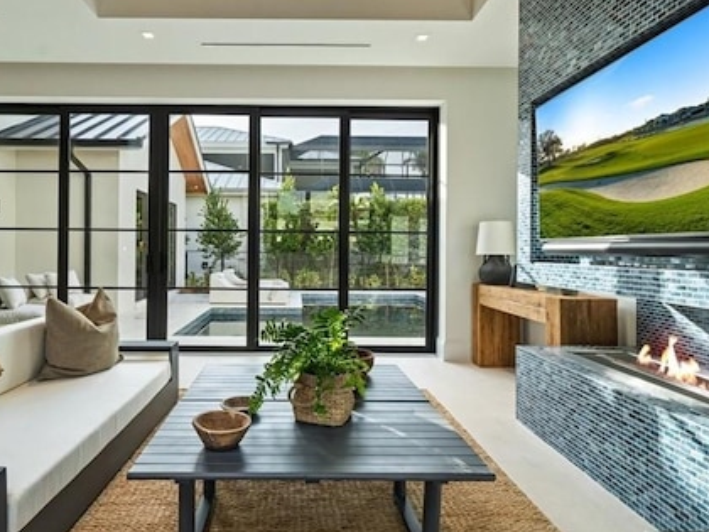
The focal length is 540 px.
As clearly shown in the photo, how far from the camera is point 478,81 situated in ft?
17.7

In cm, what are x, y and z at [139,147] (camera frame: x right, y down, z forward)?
(-228, -125, 544)

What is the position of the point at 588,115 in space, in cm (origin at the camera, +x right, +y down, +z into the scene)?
(127, -83, 306)

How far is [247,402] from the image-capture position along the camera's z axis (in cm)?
232

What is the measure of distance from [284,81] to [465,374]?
3276 millimetres

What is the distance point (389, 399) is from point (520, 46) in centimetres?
271

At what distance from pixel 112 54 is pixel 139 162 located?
1.12m

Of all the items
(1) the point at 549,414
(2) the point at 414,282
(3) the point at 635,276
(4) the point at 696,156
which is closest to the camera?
(4) the point at 696,156

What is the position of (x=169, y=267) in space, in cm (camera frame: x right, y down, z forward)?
(-198, 2, 556)

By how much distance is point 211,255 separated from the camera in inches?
220

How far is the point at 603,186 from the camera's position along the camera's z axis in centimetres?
292

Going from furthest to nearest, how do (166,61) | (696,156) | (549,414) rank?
(166,61) → (549,414) → (696,156)

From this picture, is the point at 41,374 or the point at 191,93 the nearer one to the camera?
the point at 41,374

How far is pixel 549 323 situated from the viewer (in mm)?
3772

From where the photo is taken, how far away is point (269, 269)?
566 cm

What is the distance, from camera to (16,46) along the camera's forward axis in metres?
4.50

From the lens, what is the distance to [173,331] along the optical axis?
563 centimetres

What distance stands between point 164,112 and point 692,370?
496 centimetres

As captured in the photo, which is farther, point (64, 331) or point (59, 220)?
point (59, 220)

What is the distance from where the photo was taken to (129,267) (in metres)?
5.53

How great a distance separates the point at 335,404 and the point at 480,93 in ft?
13.7

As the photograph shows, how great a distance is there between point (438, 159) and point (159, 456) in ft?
15.0
